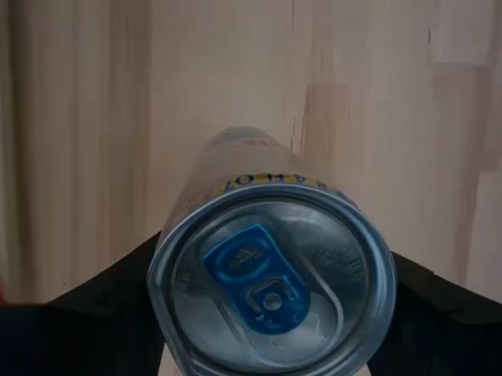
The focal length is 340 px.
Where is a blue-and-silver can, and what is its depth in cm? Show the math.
Location: (272, 282)
Opposite edges: (156, 251), (388, 251)
Size in pixels = 388 - 156 = 232 px
True size ≈ 4.8 cm
Distance from the camera = focal length · true size / size in pixels = 340 · 4.8 / 232 = 7.0 cm
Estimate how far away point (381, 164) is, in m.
0.252
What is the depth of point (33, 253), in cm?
24.0
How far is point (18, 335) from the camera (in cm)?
3.5
